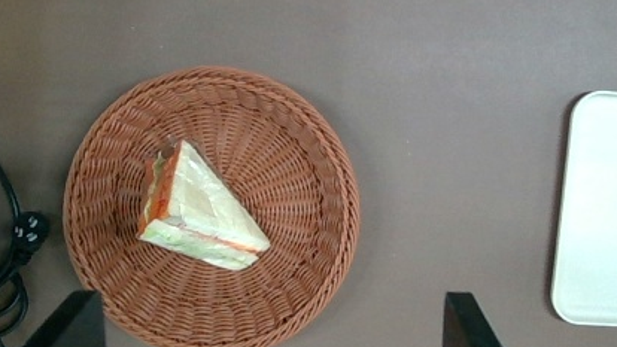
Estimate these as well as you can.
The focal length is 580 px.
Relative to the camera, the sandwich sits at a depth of 512 millimetres.
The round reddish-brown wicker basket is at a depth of 612 millimetres.
